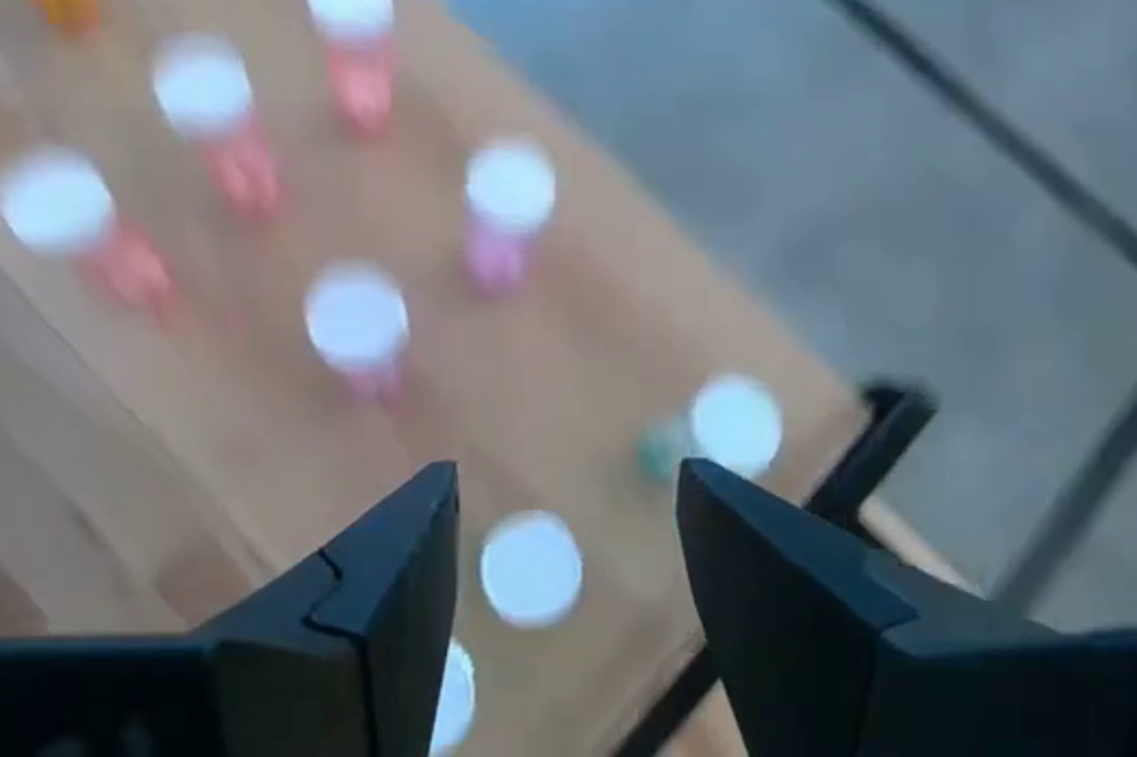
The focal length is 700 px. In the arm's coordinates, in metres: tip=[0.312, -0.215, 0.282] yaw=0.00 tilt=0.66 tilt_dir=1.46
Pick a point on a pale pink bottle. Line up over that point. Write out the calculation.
Pale pink bottle: at (202, 85)
Going straight down, the gripper lands at: (528, 527)
Error right in the image: about -0.098 m
Error up in the image: about 0.125 m
Image right, in the arm's axes = (cos(yaw), sin(yaw)) = (cos(0.00), sin(0.00)) = (1.000, 0.000)
Image up, in the arm's axes = (-sin(yaw), cos(yaw)) = (0.000, 1.000)
Move = error right * image right + error up * image up = -0.098 * (1.000, 0.000) + 0.125 * (0.000, 1.000) = (-0.098, 0.125) m
Target = tip + move = (0.312, -0.215) + (-0.098, 0.125) = (0.214, -0.090) m
Length of the move = sqrt((-0.098)^2 + 0.125^2) = 0.159 m
Lined up before moving (within 0.02 m)? 0.159 >= 0.02, so no
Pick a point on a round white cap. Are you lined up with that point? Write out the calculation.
Round white cap: at (530, 558)
Going straight down, the gripper lands at: (528, 527)
Error right in the image: about 0.000 m
Error up in the image: about -0.008 m
Image right, in the arm's axes = (cos(yaw), sin(yaw)) = (cos(0.00), sin(0.00)) = (1.000, 0.000)
Image up, in the arm's axes = (-sin(yaw), cos(yaw)) = (0.000, 1.000)
Move = error right * image right + error up * image up = 0.000 * (1.000, 0.000) + (-0.008) * (0.000, 1.000) = (0.000, -0.008) m
Target = tip + move = (0.312, -0.215) + (0.000, -0.008) = (0.312, -0.223) m
Length of the move = sqrt(0.000^2 + (-0.008)^2) = 0.008 m
Lined up (within 0.02 m)? 0.008 < 0.02, so yes
